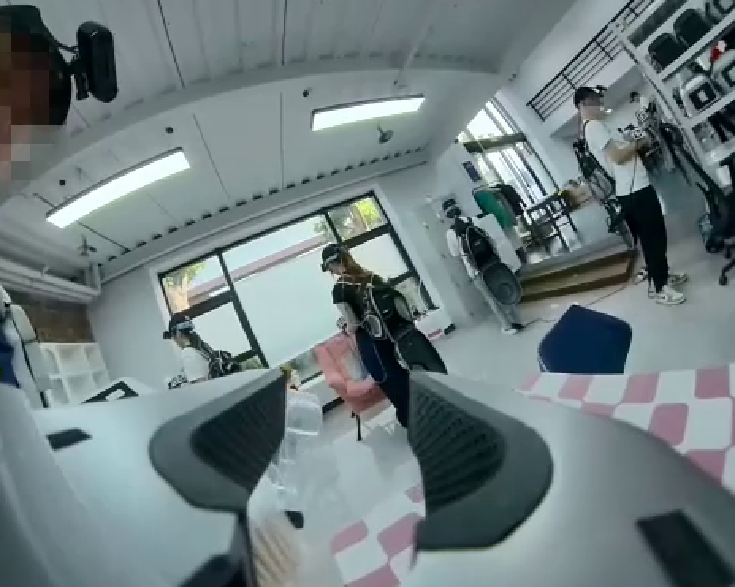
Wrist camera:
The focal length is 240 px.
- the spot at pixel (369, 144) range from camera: 2.92 metres.
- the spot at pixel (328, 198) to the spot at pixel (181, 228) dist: 2.14 metres.
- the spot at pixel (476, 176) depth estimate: 4.21 metres.
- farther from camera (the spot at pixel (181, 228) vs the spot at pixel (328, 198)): The spot at pixel (328, 198).
